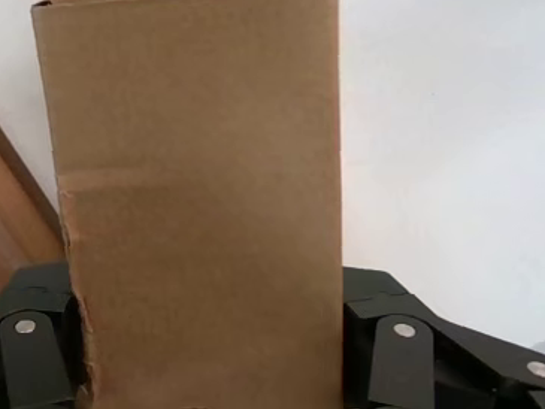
**Question:** Depth of the point at (503, 105) from the viewer? Tell me briefly.
**Answer:** It's roughly 406 millimeters from the lens.

**Question:** please estimate depth for the point at (526, 182)
Tell me briefly.
**Answer:** Its depth is about 426 millimeters.

**Question:** For this image, determine the depth of the point at (496, 276). Tell me briefly.
**Answer:** I'd estimate 443 millimeters.

**Question:** What depth does the camera see the point at (365, 84) at? Tell me briefly.
**Answer:** It's roughly 381 millimeters from the lens.

**Question:** What's the depth to the point at (491, 217)? Tell me briefly.
**Answer:** The point at (491, 217) sits about 428 millimeters away.

**Question:** Tell me the distance from the viewpoint to the point at (489, 130). Tell me briefly.
**Answer:** 409 millimeters.

**Question:** how far away is the point at (539, 320) from the camera in this shot
Tell me briefly.
**Answer:** The point at (539, 320) sits about 463 millimeters away.

**Question:** What's the length of the vector from the point at (496, 276) to the point at (539, 320)? Tell me briefly.
**Answer:** About 49 millimeters, straight-line.

